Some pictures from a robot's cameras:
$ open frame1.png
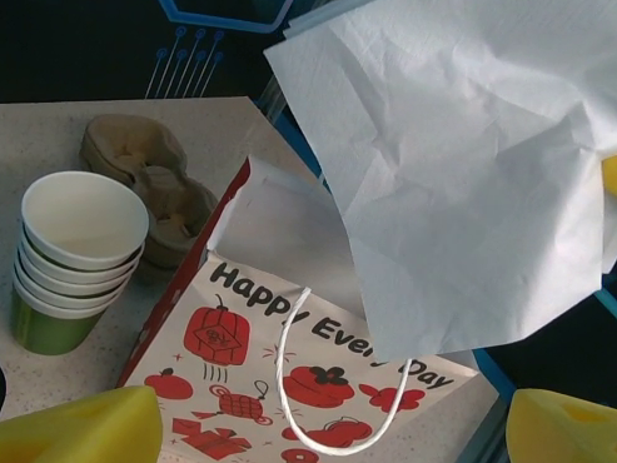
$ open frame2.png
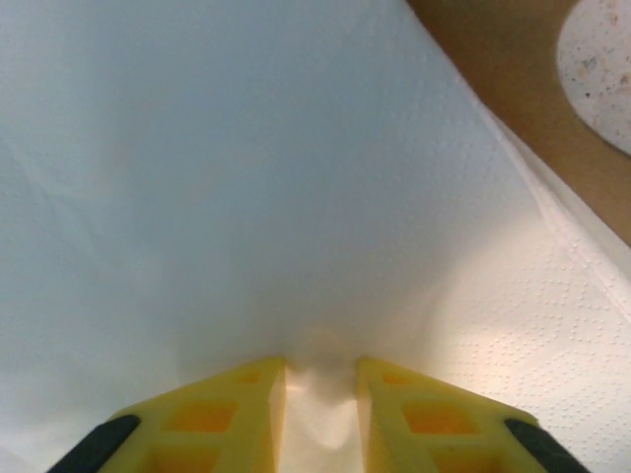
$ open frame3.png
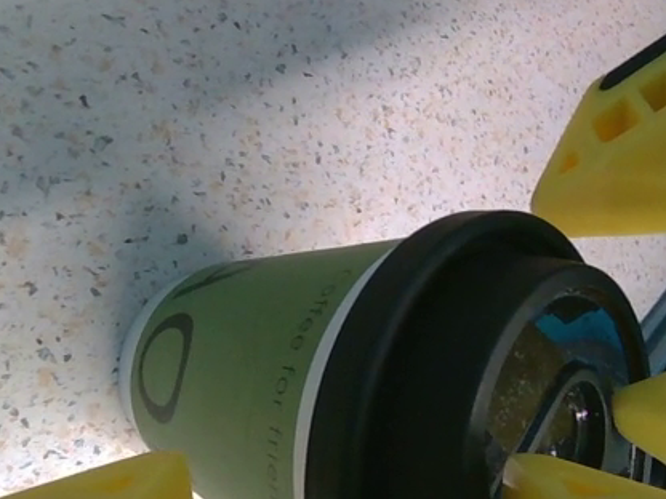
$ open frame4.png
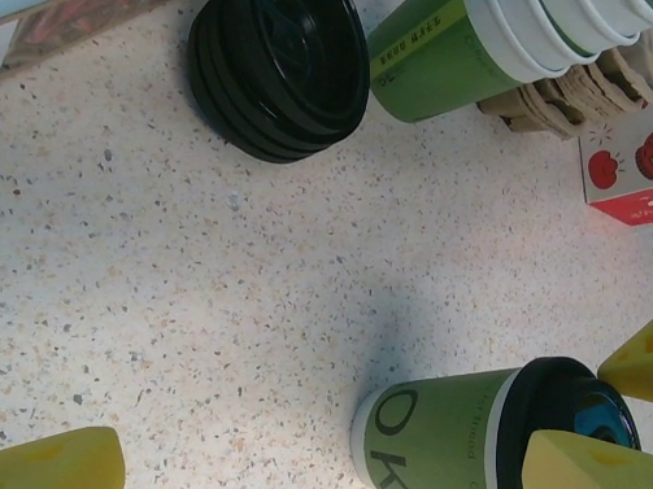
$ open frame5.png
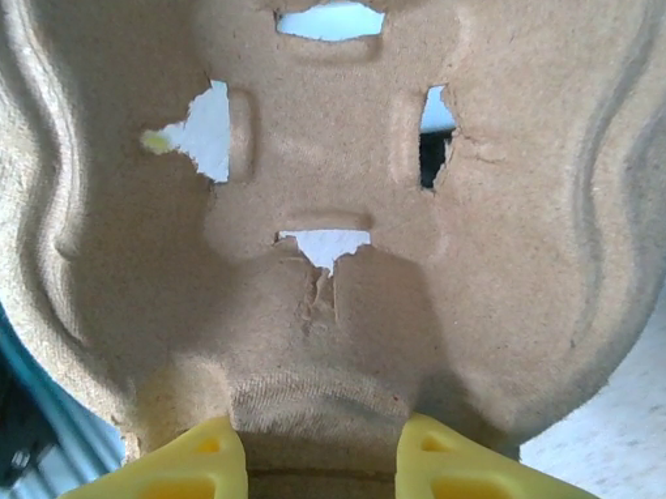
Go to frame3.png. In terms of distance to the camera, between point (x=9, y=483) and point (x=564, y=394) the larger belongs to point (x=9, y=483).
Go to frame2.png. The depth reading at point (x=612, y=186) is 0.103 meters.
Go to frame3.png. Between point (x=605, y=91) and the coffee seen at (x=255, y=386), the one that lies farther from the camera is point (x=605, y=91).
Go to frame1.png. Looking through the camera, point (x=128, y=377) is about 0.385 meters away.
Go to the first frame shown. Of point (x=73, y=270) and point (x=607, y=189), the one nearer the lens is point (x=607, y=189).
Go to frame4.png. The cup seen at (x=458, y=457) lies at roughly 0.203 meters from the camera.
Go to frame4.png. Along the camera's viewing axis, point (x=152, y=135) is 0.239 meters out.
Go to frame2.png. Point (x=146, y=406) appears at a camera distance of 0.066 meters.
